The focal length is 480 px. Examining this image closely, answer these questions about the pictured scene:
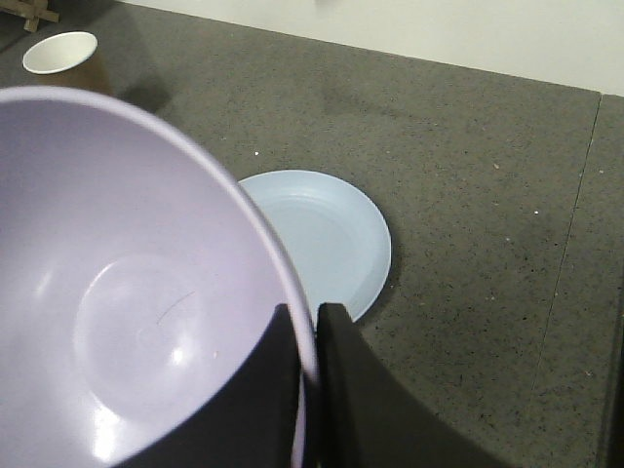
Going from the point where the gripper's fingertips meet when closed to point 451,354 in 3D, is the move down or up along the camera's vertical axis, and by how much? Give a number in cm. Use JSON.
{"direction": "down", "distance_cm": 9.1}

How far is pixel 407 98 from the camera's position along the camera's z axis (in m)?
0.669

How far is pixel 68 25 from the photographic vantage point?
909 mm

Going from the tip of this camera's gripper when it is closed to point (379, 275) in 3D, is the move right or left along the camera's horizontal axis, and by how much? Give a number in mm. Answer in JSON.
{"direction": "right", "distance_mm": 67}

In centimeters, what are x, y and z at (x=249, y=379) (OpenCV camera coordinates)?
(-1.0, 2.7, 8.1)

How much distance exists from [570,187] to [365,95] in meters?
0.294

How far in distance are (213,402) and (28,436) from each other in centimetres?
11.1

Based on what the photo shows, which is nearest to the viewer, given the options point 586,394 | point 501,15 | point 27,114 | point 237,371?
point 237,371

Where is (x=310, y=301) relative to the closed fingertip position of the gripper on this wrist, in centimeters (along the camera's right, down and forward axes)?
(0.1, 5.2, 34.7)

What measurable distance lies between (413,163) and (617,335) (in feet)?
0.903

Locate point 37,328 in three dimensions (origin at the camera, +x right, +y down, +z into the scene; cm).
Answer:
(-8.9, 3.6, 15.9)

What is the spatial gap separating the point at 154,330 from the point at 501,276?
394 mm

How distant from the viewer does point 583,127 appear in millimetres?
598

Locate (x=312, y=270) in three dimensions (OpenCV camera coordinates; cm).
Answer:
(0.3, 5.4, 49.0)

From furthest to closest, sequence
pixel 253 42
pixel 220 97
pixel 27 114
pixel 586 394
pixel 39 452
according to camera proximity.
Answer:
pixel 253 42 > pixel 220 97 > pixel 586 394 > pixel 39 452 > pixel 27 114

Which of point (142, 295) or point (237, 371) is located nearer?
point (237, 371)

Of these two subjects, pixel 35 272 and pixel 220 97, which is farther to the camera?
pixel 220 97

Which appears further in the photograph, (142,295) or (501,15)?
(501,15)

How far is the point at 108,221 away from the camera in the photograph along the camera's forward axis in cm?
15.5

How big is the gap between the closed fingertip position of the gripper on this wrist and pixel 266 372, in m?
0.038

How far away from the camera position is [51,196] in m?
0.147

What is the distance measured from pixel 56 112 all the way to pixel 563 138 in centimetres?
60.1

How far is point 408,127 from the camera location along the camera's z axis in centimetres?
63.0

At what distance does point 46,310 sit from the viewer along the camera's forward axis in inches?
6.32

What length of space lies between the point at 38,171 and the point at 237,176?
0.462 m

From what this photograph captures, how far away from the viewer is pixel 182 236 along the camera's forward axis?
152mm

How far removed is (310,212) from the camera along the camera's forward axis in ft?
1.768
